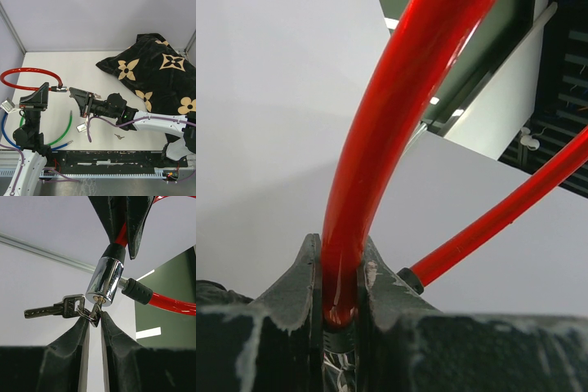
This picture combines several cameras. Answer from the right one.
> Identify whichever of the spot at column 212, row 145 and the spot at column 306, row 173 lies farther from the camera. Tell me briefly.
Probably the spot at column 306, row 173.
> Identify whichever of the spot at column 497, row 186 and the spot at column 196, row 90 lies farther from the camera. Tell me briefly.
Probably the spot at column 497, row 186.
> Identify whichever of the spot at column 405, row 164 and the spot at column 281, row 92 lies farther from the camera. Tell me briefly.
Probably the spot at column 405, row 164.
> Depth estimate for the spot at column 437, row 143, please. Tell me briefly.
Looks like 120.6 cm.
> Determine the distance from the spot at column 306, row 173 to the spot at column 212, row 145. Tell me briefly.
Just about 29.5 cm.
